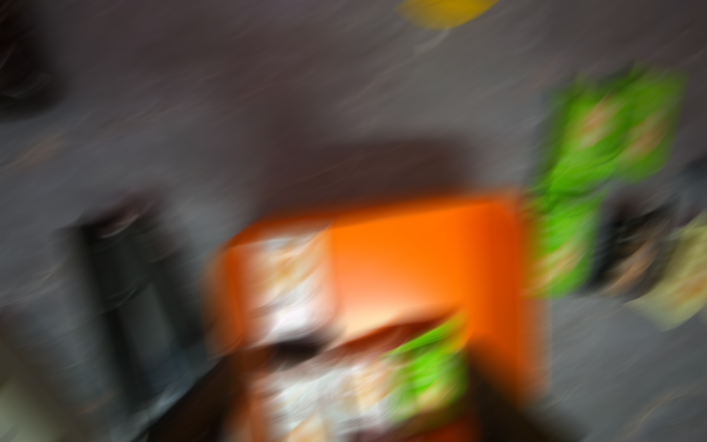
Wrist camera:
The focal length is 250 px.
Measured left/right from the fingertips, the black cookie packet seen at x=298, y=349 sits 3.9 centimeters left.
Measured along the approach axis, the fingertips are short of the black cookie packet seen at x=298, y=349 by 6.2 centimeters.
